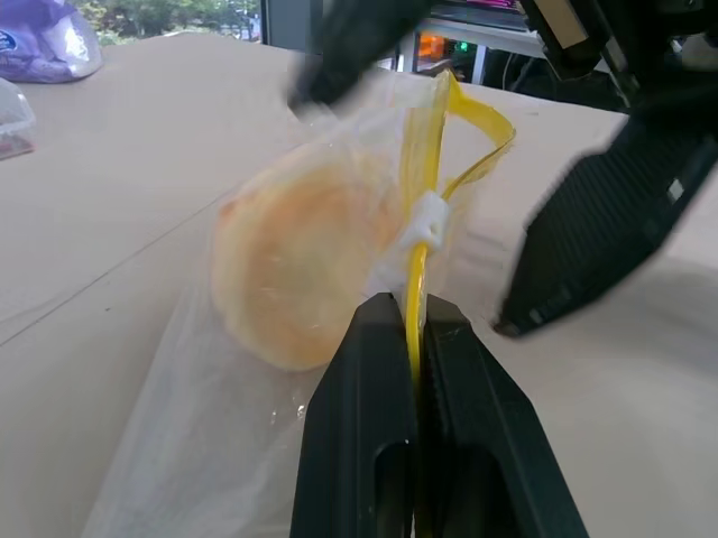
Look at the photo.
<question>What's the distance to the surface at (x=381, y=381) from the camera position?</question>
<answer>I'd say 2.4 inches.</answer>
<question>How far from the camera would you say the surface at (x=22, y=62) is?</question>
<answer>I'd estimate 16.7 inches.</answer>
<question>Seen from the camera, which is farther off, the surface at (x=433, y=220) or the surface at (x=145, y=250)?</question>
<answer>The surface at (x=145, y=250) is more distant.</answer>
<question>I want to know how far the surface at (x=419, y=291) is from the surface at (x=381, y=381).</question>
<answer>About 0.7 inches, straight-line.</answer>
